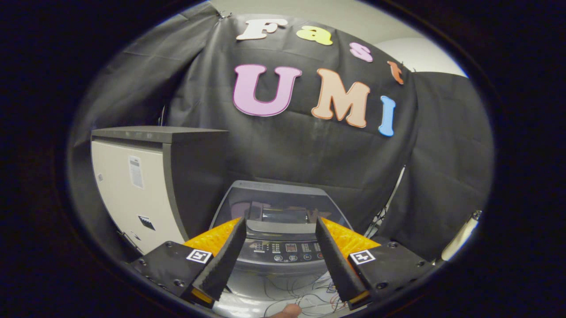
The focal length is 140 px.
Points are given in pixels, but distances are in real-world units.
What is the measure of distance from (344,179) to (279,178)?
222 mm

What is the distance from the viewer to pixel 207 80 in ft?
1.124

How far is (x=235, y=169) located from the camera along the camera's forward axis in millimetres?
429

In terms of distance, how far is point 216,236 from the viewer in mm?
94

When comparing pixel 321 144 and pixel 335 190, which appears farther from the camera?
pixel 335 190

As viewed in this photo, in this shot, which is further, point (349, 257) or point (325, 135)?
point (325, 135)

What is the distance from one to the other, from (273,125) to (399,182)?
621 millimetres

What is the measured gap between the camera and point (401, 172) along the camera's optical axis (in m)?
0.511

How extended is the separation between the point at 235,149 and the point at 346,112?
358mm

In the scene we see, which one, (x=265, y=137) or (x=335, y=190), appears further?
(x=335, y=190)

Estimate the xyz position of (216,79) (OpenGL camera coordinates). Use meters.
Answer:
(-0.225, 0.316, -0.348)

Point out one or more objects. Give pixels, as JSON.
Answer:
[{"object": "control panel", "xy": [287, 251]}, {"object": "pale pole", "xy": [460, 236]}, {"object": "person", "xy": [287, 311]}, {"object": "grey top-loading washing machine", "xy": [283, 269]}]

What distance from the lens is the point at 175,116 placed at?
36.0cm

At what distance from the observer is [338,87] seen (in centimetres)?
36.6

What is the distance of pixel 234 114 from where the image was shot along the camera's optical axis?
0.385 meters

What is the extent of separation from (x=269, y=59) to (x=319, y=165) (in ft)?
1.383

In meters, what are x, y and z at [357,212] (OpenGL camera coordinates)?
(0.295, -0.227, -0.524)

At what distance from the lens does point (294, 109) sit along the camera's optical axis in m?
0.380
